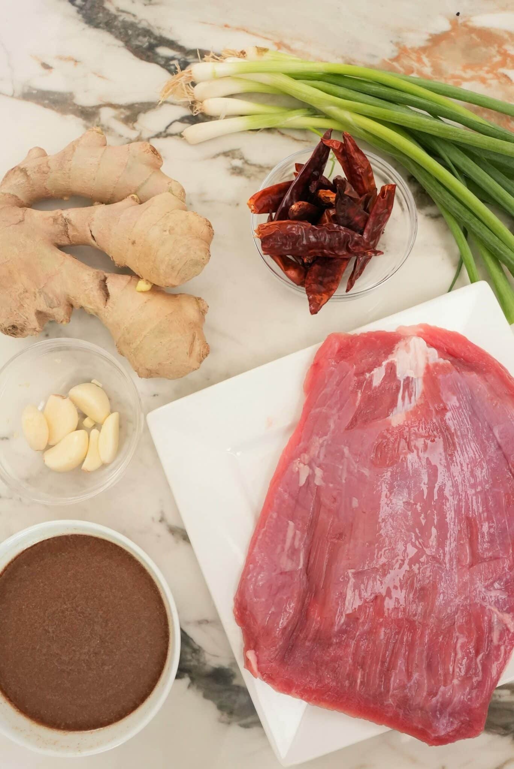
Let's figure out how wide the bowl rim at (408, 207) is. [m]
roughly 0.097 meters
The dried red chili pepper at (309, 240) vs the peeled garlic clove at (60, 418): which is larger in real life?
The dried red chili pepper is bigger in reality.
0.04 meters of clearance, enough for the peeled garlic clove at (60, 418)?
Yes
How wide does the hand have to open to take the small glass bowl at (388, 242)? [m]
About 0.095 meters, judging by the image.
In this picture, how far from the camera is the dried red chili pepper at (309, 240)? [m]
About 0.479 meters.
